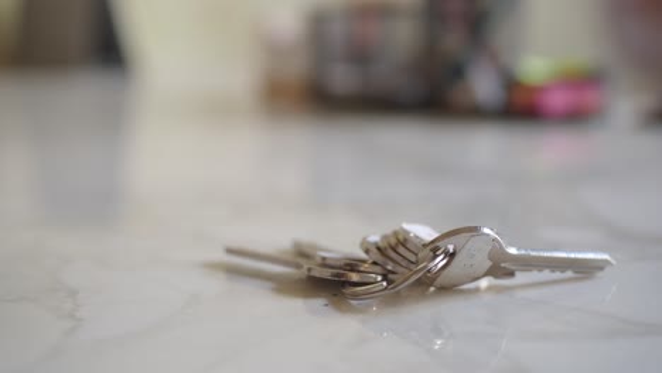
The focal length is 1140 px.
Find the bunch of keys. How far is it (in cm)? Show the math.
Pixel: (425, 260)
Endpoints: (229, 252), (608, 257)
Size in pixels = sqrt((608 - 229)^2 + (257 - 252)^2) = 379 px
Physical size: about 10.5 cm
Distance from the camera = focal length * physical size / size in pixels = 1140 * 10.5 / 379 = 31.6 cm
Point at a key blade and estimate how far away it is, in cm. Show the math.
Pixel: (553, 260)
Endpoints: (495, 259), (614, 262)
Size in pixels = sqrt((614 - 495)^2 + (262 - 259)^2) = 119 px
Physical size: about 3.4 cm
Distance from the camera = focal length * physical size / size in pixels = 1140 * 3.4 / 119 = 32.6 cm
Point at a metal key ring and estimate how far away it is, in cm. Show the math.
Pixel: (403, 279)
Endpoints: (350, 298), (454, 252)
Size in pixels = sqrt((454 - 350)^2 + (298 - 252)^2) = 114 px
Physical size: about 3.1 cm
Distance from the camera = focal length * physical size / size in pixels = 1140 * 3.1 / 114 = 31.0 cm
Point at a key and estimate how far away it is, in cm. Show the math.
Pixel: (504, 259)
Endpoints: (427, 243), (613, 260)
Size in pixels = sqrt((613 - 427)^2 + (260 - 243)^2) = 187 px
Physical size: about 5.1 cm
Distance from the camera = focal length * physical size / size in pixels = 1140 * 5.1 / 187 = 31.1 cm
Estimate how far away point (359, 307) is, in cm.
30.7
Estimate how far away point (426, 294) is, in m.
0.32
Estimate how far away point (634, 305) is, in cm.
31.5
